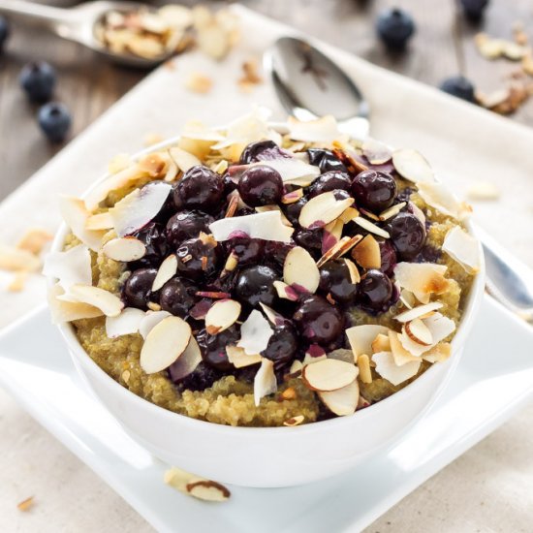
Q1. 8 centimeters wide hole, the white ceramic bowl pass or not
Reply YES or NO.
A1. NO

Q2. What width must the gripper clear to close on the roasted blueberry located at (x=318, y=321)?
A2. Around 1.4 centimeters

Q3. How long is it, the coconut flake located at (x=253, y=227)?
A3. Around 2.5 centimeters

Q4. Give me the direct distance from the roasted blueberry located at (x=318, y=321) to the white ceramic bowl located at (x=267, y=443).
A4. Around 3.8 centimeters

